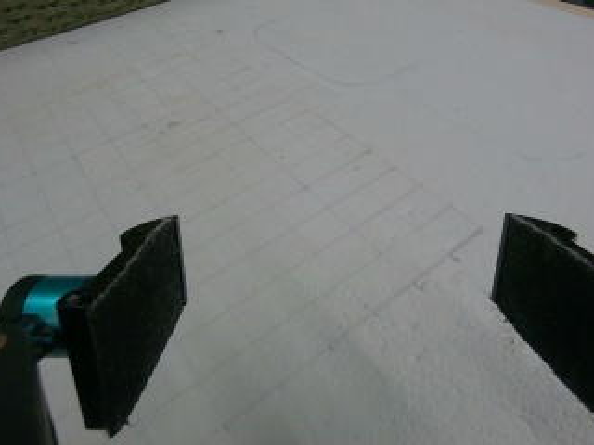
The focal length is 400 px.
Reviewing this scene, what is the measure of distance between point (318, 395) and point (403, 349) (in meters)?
0.038

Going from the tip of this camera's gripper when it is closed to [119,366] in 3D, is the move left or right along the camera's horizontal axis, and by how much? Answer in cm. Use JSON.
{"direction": "left", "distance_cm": 4.0}

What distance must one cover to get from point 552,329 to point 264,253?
130 millimetres

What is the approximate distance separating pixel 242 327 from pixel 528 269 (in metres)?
0.113

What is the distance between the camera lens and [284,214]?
0.687 feet

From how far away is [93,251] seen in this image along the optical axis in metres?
0.201

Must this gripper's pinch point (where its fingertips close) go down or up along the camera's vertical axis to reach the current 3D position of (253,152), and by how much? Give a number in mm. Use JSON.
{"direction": "up", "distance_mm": 48}

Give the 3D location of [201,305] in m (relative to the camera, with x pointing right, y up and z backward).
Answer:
(-0.042, -0.036, -0.177)

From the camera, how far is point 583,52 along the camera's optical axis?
300 mm

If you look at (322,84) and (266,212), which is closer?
(266,212)

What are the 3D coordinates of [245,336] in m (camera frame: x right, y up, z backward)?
(-0.021, -0.047, -0.165)

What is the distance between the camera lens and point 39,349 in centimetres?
6.7

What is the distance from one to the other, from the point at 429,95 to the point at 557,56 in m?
0.114

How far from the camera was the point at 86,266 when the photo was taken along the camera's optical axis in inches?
7.65

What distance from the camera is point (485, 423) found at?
0.138 metres

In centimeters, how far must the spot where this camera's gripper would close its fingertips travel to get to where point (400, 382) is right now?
7.1

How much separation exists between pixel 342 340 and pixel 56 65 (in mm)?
336

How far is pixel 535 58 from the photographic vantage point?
0.983 ft

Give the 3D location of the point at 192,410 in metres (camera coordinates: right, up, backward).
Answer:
(-0.038, -0.069, -0.147)

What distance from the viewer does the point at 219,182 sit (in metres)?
0.228

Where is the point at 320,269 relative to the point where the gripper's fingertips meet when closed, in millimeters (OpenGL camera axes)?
(2, -15, -73)

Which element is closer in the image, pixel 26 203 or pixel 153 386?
pixel 153 386

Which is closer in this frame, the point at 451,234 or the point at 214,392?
the point at 214,392

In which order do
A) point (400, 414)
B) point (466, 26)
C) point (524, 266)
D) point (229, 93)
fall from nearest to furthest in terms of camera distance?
point (524, 266) < point (400, 414) < point (229, 93) < point (466, 26)

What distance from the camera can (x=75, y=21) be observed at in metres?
0.384

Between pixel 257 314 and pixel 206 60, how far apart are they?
0.785 ft

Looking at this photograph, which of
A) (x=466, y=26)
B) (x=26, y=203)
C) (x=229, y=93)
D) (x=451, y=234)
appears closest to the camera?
(x=451, y=234)
